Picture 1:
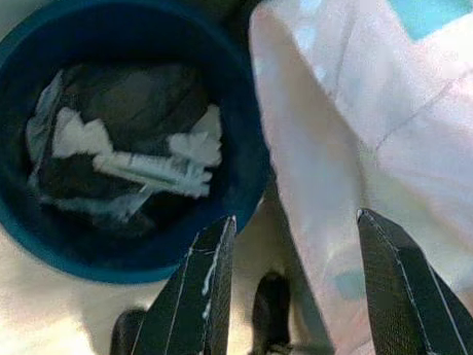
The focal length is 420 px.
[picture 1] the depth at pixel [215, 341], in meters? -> 0.08m
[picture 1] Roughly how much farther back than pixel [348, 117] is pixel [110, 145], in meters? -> 0.29m
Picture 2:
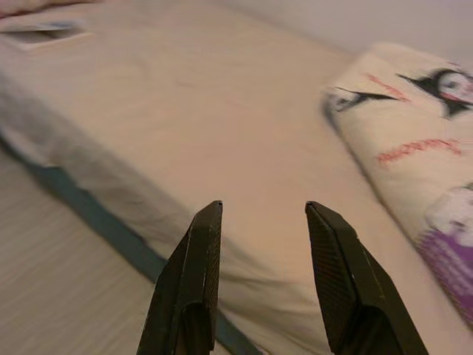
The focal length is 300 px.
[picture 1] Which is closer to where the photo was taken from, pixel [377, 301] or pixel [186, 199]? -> pixel [377, 301]
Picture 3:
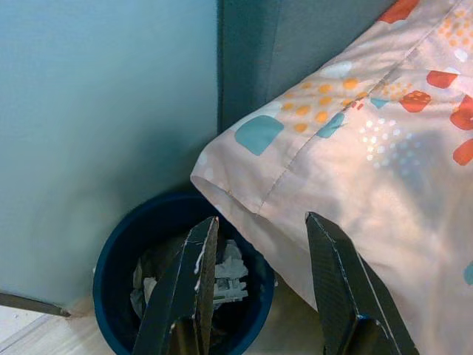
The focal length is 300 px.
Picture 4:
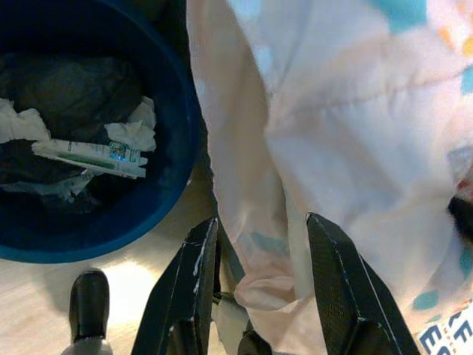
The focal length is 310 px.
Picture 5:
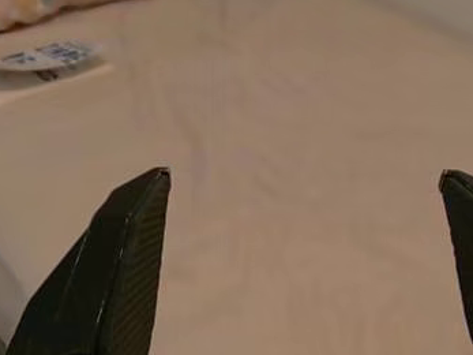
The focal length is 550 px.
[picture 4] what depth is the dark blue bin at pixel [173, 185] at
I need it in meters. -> 0.38m
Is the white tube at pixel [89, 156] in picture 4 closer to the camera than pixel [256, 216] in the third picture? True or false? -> false
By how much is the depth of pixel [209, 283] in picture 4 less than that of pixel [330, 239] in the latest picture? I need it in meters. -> 0.46m
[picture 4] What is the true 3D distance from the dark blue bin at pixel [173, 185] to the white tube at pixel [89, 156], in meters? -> 0.12m
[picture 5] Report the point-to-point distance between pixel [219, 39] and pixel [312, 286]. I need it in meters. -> 0.54m
